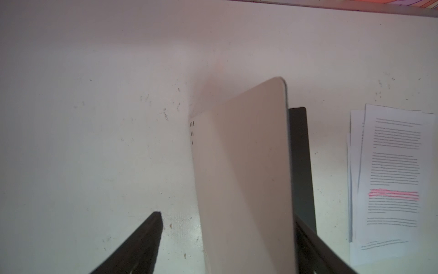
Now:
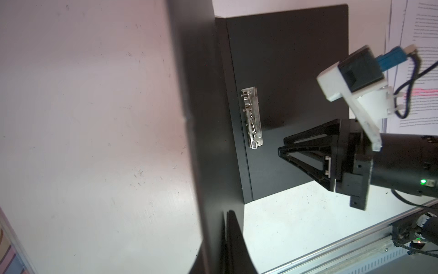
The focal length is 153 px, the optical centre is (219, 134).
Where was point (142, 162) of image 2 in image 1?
[112, 229]
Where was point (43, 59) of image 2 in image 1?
[54, 137]
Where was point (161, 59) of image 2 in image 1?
[146, 145]
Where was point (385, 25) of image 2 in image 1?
[346, 133]
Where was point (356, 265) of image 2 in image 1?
out of view
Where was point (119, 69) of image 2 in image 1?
[111, 149]
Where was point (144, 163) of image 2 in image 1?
[114, 230]
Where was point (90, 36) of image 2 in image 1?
[95, 124]
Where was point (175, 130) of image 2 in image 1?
[147, 204]
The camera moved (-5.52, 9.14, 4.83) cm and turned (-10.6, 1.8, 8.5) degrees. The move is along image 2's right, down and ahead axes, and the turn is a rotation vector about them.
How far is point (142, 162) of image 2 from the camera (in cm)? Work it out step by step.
Match in image 1: (112, 229)
Lens distortion: small, but non-square pixels can throw off triangulation
Depth ≈ 24.7 cm
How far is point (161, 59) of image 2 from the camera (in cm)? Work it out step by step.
Match in image 1: (146, 145)
Lens distortion: small, but non-square pixels can throw off triangulation
Depth ≈ 22.8 cm
